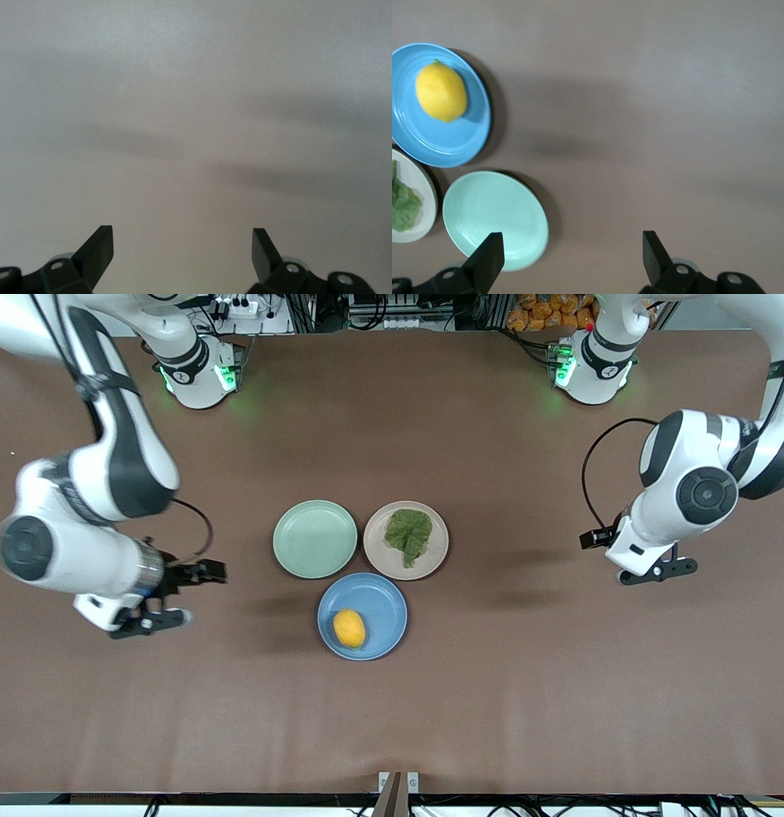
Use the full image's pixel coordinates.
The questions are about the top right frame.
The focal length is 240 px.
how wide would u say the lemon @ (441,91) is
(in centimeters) 6.8 cm
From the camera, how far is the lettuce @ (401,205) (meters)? 0.438 m
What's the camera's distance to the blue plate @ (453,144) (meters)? 0.398 m
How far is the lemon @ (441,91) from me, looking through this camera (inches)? 13.1 in
